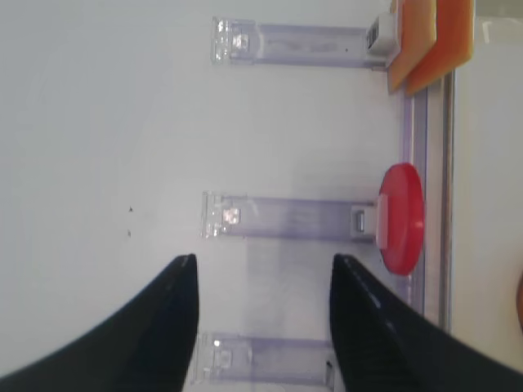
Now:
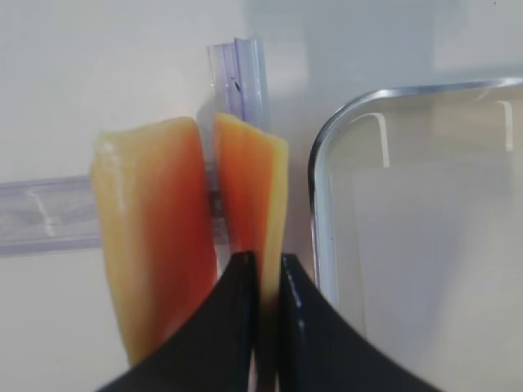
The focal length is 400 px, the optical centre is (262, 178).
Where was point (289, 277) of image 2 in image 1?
on the gripper
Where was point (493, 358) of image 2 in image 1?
out of view
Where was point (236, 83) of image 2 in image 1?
out of view
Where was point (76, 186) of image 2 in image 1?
[321, 36]
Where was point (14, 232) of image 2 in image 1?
[279, 57]
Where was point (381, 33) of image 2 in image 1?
out of view
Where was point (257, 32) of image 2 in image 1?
out of view
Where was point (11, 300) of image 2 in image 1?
[264, 97]
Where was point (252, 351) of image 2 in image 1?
on the gripper
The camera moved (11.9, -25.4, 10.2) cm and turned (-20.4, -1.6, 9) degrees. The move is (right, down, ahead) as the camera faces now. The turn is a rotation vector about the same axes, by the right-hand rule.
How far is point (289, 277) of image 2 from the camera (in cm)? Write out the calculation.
Match in image 1: it moves with the camera, so can't triangulate
Depth by eye: about 10.0 cm
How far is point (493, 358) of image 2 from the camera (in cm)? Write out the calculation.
Match in image 1: out of view, so can't triangulate
Depth by eye: about 20.2 cm
